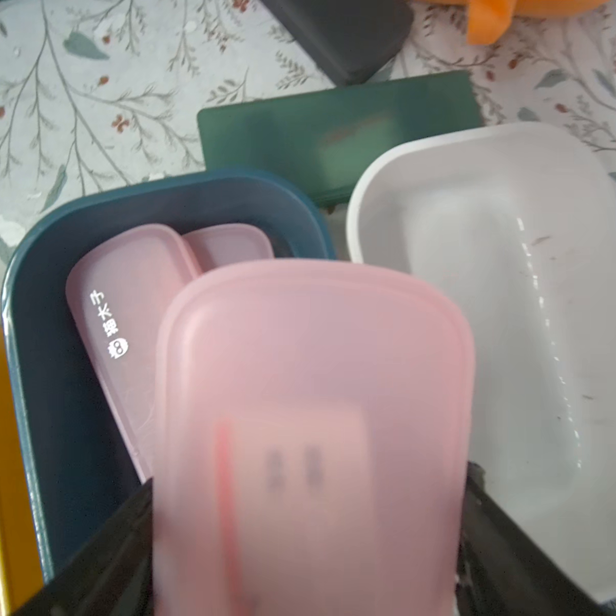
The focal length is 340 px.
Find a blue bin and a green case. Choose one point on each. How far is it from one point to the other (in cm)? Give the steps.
Blue bin: at (76, 458), depth ≈ 18.2 cm
Green case: at (312, 137), depth ≈ 24.4 cm
Offset in the image plane ≈ 22.5 cm
Depth offset = 24.4 − 18.2 = 6.2 cm
Distance = √(offset in the image plane² + depth offset²) = √(22.5² + 6.2²) = 23.3 cm
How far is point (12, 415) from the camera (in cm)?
18.0
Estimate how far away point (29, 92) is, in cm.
24.4
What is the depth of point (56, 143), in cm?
24.2
